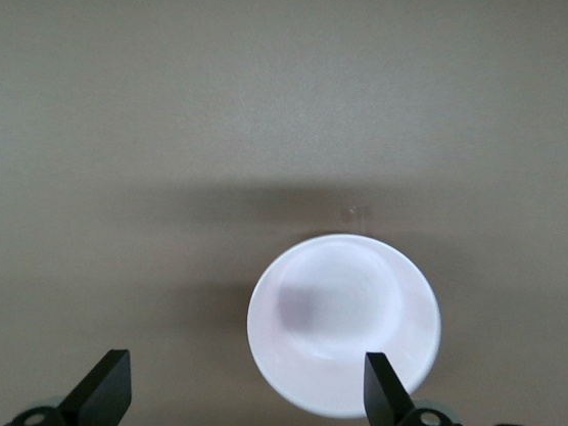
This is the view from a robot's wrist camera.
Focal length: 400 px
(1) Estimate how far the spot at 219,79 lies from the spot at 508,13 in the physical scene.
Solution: 19.9 cm
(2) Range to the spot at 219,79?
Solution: 27.9 cm
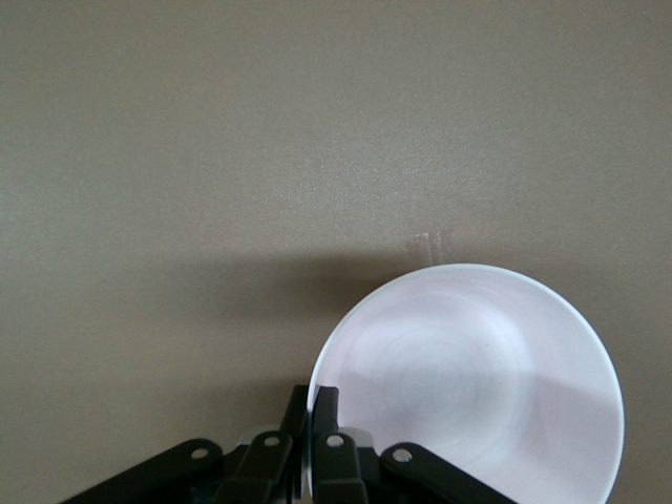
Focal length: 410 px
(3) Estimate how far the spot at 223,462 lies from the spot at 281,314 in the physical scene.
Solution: 8.7 cm
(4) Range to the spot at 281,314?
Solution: 19.4 cm
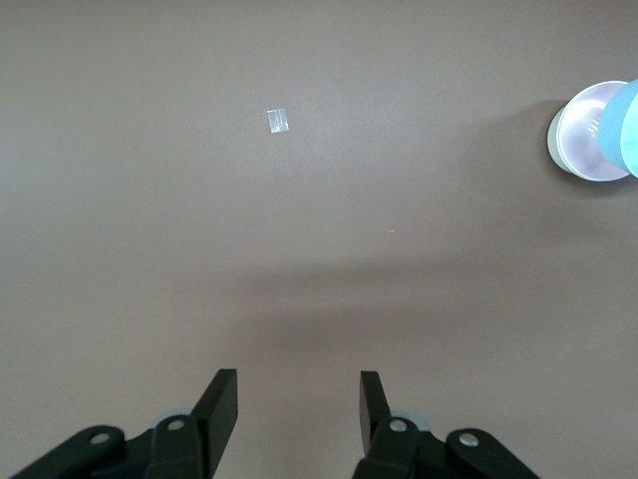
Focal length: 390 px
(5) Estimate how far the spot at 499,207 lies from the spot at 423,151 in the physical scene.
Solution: 13.3 cm
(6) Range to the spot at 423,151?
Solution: 52.4 cm
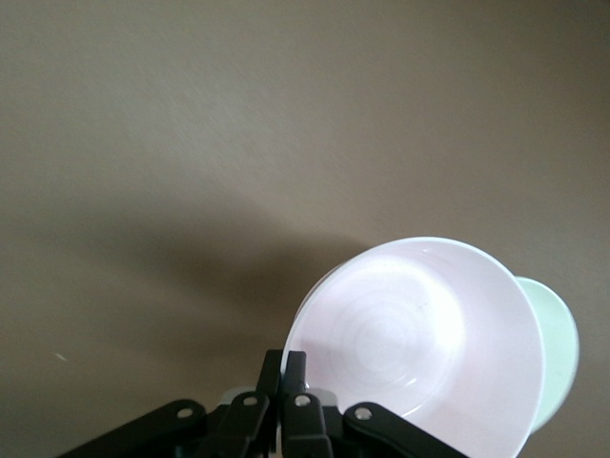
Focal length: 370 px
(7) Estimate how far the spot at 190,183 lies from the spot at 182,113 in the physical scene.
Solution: 4.4 cm
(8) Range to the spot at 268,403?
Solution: 11.9 cm
